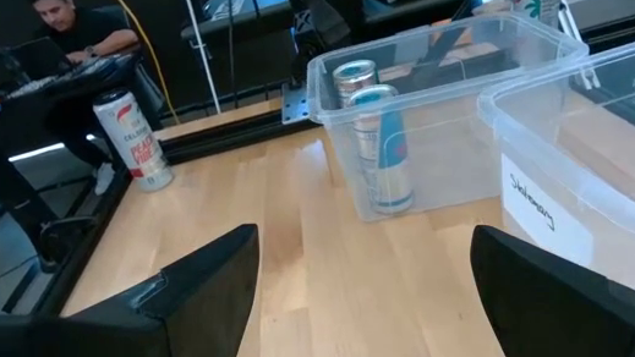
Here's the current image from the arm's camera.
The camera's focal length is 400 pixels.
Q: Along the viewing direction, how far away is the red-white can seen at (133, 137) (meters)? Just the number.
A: 0.585
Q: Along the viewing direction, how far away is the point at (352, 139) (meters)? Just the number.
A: 0.384
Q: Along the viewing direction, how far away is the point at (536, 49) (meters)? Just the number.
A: 0.421
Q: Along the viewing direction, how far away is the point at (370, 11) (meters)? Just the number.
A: 0.969
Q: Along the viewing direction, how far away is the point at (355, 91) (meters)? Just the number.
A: 0.462
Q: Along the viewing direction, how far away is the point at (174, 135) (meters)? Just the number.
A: 0.775
